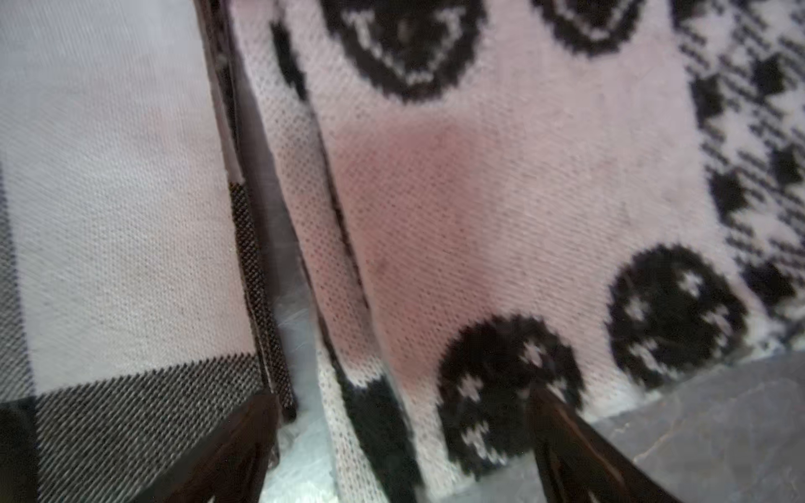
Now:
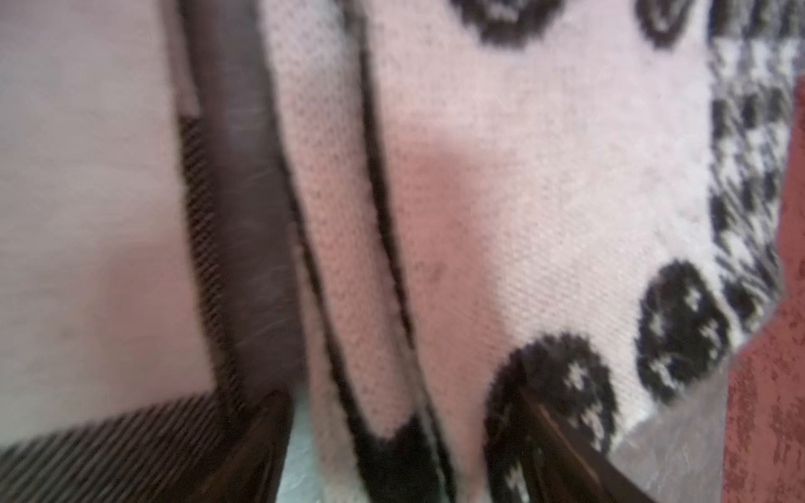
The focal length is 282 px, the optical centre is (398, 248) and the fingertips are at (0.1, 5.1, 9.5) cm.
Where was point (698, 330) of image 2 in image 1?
[698, 316]
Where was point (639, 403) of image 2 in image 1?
[614, 384]
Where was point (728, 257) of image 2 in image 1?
[747, 237]
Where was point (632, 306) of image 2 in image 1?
[599, 291]
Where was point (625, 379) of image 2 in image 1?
[594, 360]
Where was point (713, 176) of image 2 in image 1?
[710, 155]
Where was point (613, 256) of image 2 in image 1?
[565, 246]
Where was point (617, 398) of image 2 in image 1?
[584, 377]
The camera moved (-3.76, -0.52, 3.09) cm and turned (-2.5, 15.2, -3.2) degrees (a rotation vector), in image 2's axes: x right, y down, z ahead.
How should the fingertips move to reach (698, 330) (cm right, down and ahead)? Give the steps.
Match in image 1: (698, 316)
Lens distortion: small
Without the rotation = (698, 316) rotated by (2.5, -15.2, 3.2) degrees = (567, 303)
Disparity in x = 567 - 698 = -131 px
Pixels from centre = 567 - 398 = 169 px
Depth = (focal length * move right - pixels from centre * move ahead) / disparity = (282 * (-3.76) - 169 * 3.09) / (-131) = (-1060.32 - 522.21) / (-131) = -1582.53 / (-131) = 12.1 cm
Right of the camera ~ 12.9 cm
Down from the camera ~ 3.3 cm
From the fingertips = (right, down, depth) - fingertips = (12.9, 3.3, 12.1) - (0.1, 5.1, 9.5) = (12.8, -1.8, 2.6) cm
Would closing now pinch that exact spot? no
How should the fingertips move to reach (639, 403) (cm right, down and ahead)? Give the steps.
Match in image 1: (614, 384)
Lens distortion: small
Without the rotation = (614, 384) rotated by (2.5, -15.2, 3.2) degrees = (505, 360)
Disparity in x = 505 - 639 = -134 px
Pixels from centre = 505 - 398 = 107 px
Depth = (focal length * move right - pixels from centre * move ahead) / disparity = (282 * (-3.76) - 107 * 3.09) / (-134) = (-1060.32 - 330.63) / (-134) = -1390.95 / (-134) = 10.4 cm
Right of the camera ~ 8.9 cm
Down from the camera ~ 5.3 cm
From the fingertips = (right, down, depth) - fingertips = (8.9, 5.3, 10.4) - (0.1, 5.1, 9.5) = (8.8, 0.2, 0.9) cm
Would closing now pinch that exact spot? no
